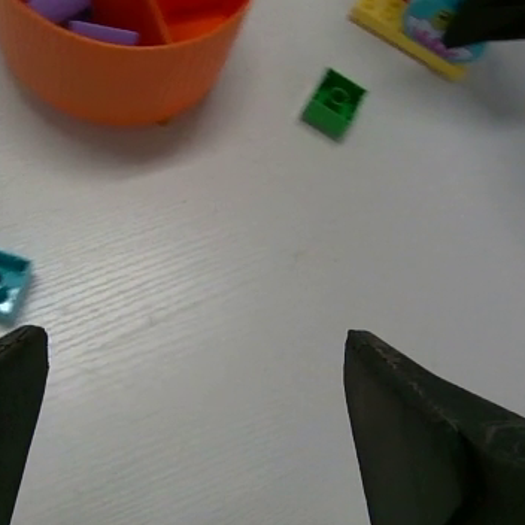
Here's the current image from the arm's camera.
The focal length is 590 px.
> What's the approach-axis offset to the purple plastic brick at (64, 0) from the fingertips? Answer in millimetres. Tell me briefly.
201 mm or so.
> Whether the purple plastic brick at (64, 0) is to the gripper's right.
No.
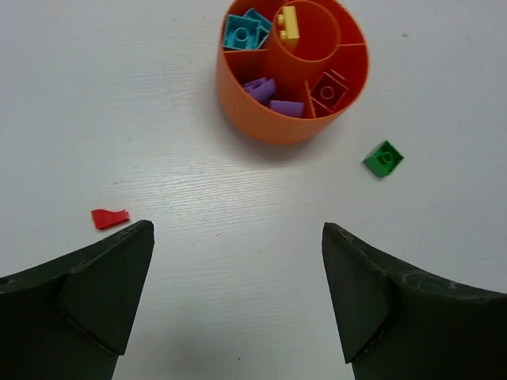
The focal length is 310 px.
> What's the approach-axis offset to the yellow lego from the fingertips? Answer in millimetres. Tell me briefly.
202 mm or so.
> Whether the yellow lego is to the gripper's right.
Yes.
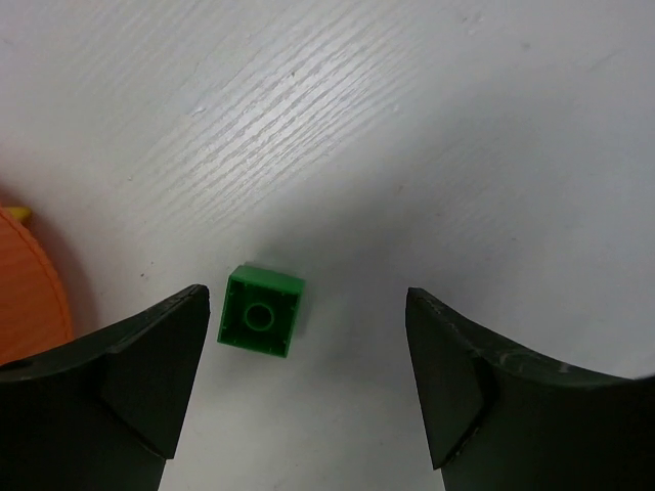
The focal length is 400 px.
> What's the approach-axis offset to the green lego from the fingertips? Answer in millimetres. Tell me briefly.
14 mm or so.
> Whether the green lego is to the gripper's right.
No.
